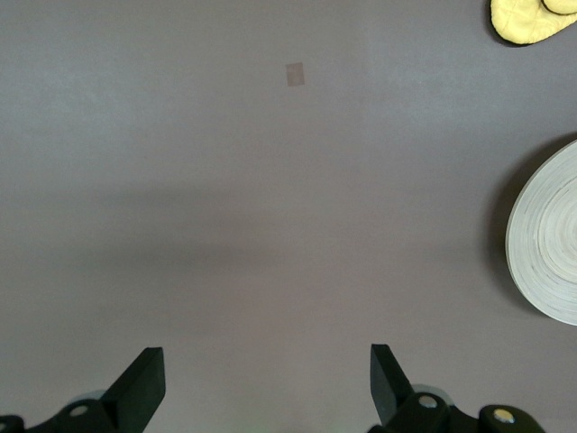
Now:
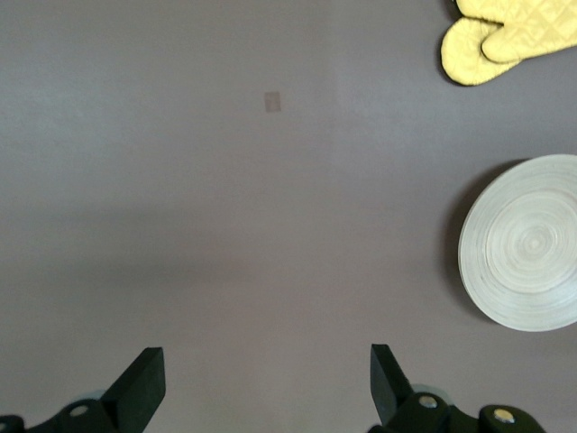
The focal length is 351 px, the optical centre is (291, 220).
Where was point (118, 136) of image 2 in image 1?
[132, 118]
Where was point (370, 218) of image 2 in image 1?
[404, 202]
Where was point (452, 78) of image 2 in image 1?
[503, 36]
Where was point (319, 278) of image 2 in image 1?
[348, 266]
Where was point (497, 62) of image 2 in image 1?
[560, 14]
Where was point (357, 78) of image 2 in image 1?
[390, 42]
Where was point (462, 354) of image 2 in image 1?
[506, 350]
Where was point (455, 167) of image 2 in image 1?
[504, 142]
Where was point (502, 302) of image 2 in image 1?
[556, 294]
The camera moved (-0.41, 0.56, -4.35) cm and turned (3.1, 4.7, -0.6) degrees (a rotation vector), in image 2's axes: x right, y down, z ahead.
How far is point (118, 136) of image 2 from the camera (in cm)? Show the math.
Match in image 1: (132, 118)
Lens distortion: small
Corrected for the turn = (132, 118) rotated by (-3.1, -4.7, 0.6) degrees = (100, 133)
Parallax in x = 100 - 118 = -18 px
Pixels from centre = 100 - 291 = -191 px
Depth = (focal length * move right - pixels from centre * move ahead) / parallax = (351 * (-0.41) - (-191) * (-4.35)) / (-18) = (-143.91 - 830.85) / (-18) = -974.76 / (-18) = 54.2 cm
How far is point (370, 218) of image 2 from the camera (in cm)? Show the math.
Match in image 1: (404, 202)
Lens distortion: small
Corrected for the turn = (404, 202) rotated by (-3.1, -4.7, 0.6) degrees = (373, 222)
Parallax in y = 222 - 218 = 4 px, too small to triangulate
Depth by eye ~ 58.4 cm
